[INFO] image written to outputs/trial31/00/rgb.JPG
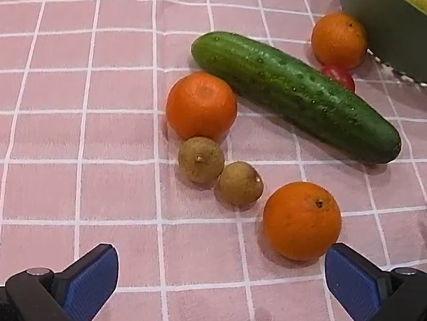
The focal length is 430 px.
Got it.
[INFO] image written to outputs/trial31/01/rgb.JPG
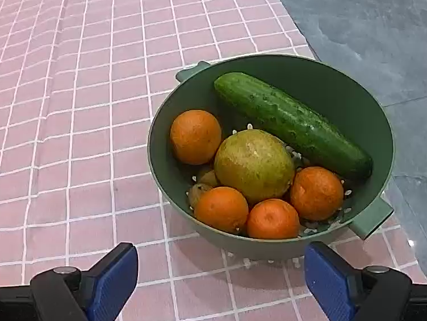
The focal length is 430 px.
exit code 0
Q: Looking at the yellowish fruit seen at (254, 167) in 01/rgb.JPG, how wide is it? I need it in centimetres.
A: 6.8 cm
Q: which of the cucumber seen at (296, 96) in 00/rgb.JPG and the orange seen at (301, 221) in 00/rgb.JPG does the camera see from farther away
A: The cucumber
